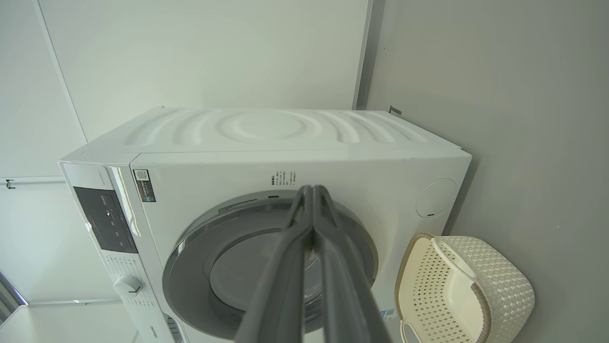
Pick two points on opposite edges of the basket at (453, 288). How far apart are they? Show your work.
Actual size ≈ 28.5 cm
Edges: (396, 288), (532, 288)
Size in pixels = 532 - 396 = 136 px
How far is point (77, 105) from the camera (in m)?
0.858
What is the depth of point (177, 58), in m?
0.836
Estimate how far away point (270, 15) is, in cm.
81.4
